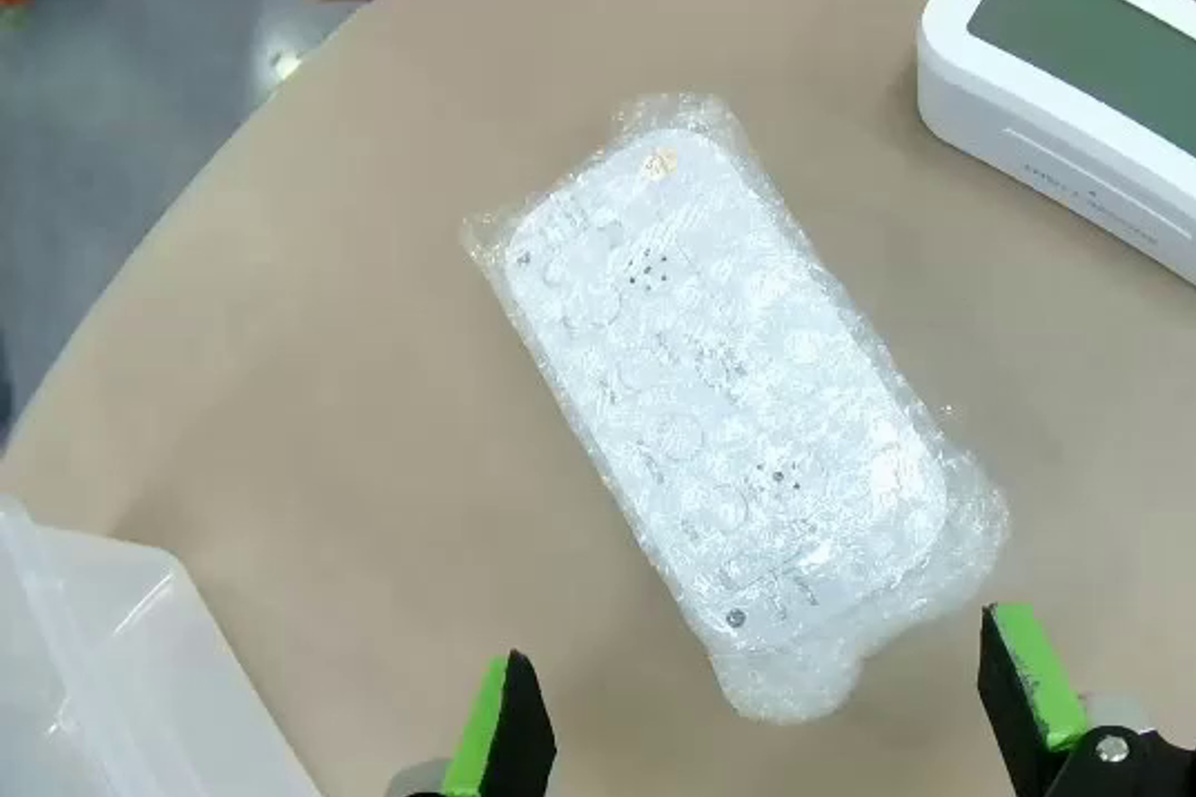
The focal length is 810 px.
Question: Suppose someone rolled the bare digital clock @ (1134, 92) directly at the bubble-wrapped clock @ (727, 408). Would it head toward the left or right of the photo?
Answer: Left.

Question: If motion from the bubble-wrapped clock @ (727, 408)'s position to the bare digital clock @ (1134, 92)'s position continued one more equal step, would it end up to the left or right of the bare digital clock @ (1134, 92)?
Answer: Right.

